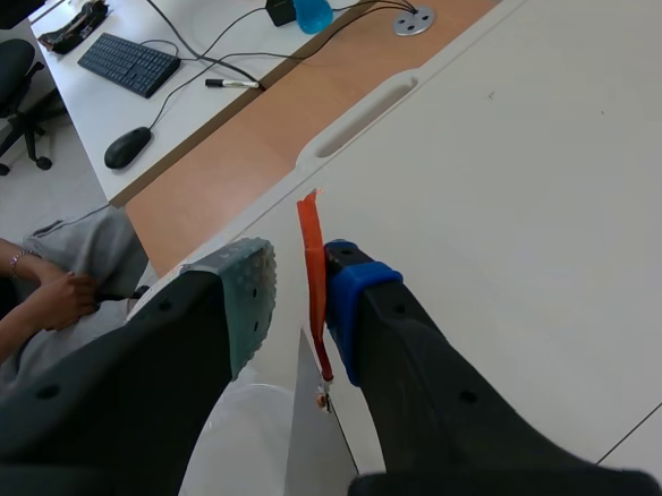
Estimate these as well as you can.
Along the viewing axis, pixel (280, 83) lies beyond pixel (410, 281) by 52 centimeters.
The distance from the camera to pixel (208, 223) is 68 centimeters.
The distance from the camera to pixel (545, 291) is 24 centimeters.
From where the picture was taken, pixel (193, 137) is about 81 centimeters away.
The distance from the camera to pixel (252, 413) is 27 centimeters.
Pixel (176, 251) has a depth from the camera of 68 centimeters.
